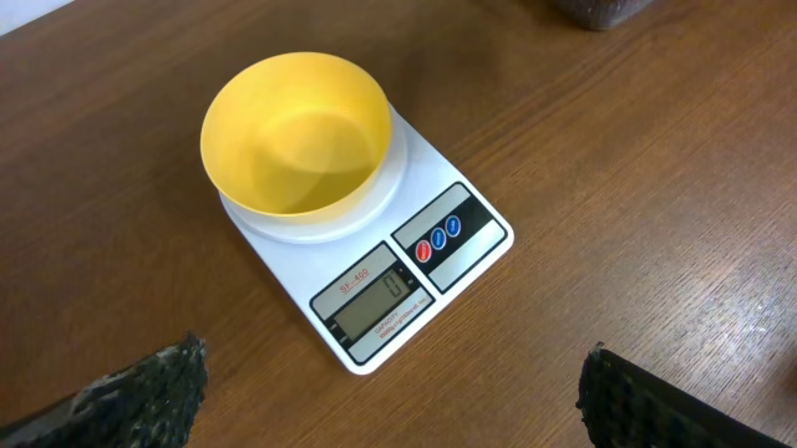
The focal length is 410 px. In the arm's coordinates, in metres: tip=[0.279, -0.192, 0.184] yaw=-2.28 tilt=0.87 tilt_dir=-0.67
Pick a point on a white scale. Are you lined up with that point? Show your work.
White scale: at (371, 269)
Where the gripper would land if lowered straight down: (408, 388)
Offset right in the image ≈ -0.025 m
Offset up in the image ≈ 0.077 m
Image right, in the arm's axes = (cos(yaw), sin(yaw)) = (cos(-2.28), sin(-2.28)) = (-0.651, -0.759)
Image up, in the arm's axes = (-sin(yaw), cos(yaw)) = (0.759, -0.651)
Move = offset right × image right + offset up × image up = -0.025 × (-0.651, -0.759) + 0.077 × (0.759, -0.651) = (0.075, -0.031) m
Target = tip + move = (0.279, -0.192) + (0.075, -0.031) = (0.354, -0.223) m
Distance to move = √(0.075² + (-0.031)²) = 0.081 m
Lined up (within 0.02 m)? 0.081 ≥ 0.02, so no
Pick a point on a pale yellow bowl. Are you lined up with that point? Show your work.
Pale yellow bowl: at (294, 141)
Where the gripper would land if lowered straight down: (408, 388)
Offset right in the image ≈ -0.083 m
Offset up in the image ≈ 0.167 m
Image right, in the arm's axes = (cos(yaw), sin(yaw)) = (cos(-2.28), sin(-2.28)) = (-0.651, -0.759)
Image up, in the arm's axes = (-sin(yaw), cos(yaw)) = (0.759, -0.651)
Move = offset right × image right + offset up × image up = -0.083 × (-0.651, -0.759) + 0.167 × (0.759, -0.651) = (0.181, -0.046) m
Target = tip + move = (0.279, -0.192) + (0.181, -0.046) = (0.460, -0.238) m
Distance to move = √(0.181² + (-0.046)²) = 0.187 m
Lined up (within 0.02 m)? 0.187 ≥ 0.02, so no
